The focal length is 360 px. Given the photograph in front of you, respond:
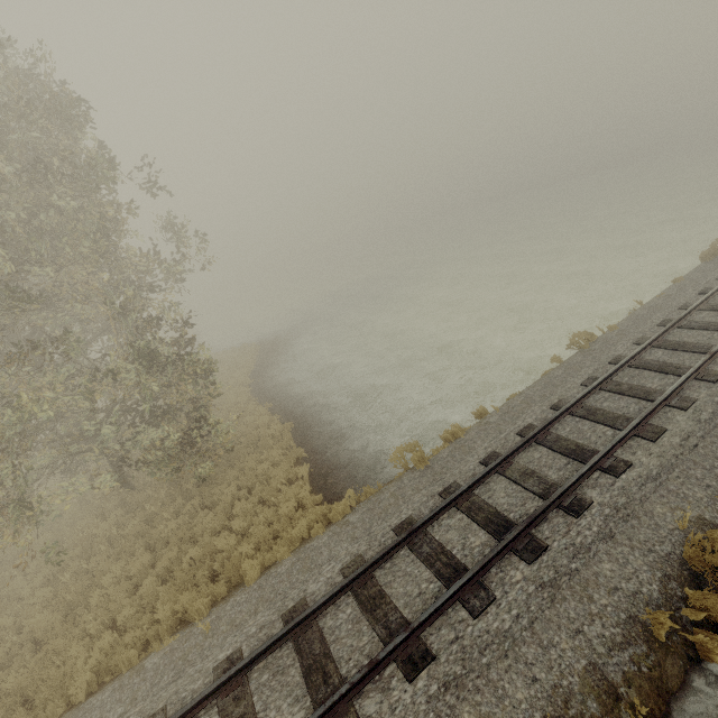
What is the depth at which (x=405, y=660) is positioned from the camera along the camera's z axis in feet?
18.9

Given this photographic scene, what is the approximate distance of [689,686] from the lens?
16.7 feet

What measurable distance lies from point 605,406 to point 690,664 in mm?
5587

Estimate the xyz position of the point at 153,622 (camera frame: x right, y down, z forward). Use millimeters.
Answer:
(-5094, 6509, 8883)

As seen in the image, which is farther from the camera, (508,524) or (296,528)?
(296,528)

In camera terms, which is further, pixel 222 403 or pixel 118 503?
pixel 222 403

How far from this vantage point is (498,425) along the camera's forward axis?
10.4 m

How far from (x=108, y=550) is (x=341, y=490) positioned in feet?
25.8

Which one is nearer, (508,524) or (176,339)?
(508,524)

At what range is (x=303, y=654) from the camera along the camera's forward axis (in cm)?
634

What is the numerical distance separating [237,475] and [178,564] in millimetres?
3308

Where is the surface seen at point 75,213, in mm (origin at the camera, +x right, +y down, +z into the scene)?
(-7780, -3990, 9859)

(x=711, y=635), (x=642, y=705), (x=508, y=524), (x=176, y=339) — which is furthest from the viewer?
(x=176, y=339)

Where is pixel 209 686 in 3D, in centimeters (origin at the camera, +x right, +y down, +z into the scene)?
(-269, 586, 644)

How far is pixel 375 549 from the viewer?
7859 mm

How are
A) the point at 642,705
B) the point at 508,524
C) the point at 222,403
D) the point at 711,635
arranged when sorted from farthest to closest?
1. the point at 222,403
2. the point at 508,524
3. the point at 711,635
4. the point at 642,705

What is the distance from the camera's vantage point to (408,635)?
5938 mm

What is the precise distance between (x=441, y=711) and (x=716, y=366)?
1052 centimetres

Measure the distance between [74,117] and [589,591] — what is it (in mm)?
16075

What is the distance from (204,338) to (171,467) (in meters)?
33.2

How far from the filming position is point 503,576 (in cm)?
649
